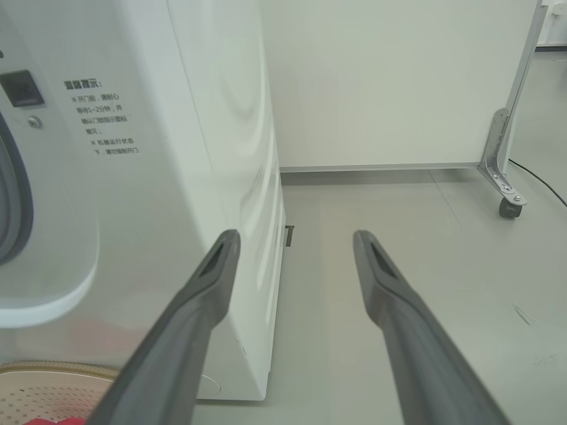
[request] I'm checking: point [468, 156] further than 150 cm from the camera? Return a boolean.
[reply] false
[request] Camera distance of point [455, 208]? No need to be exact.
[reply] around 75 cm
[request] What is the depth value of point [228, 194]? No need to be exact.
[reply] around 27 cm
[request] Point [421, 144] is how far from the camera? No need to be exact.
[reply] around 77 cm
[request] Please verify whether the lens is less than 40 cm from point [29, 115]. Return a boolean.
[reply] true
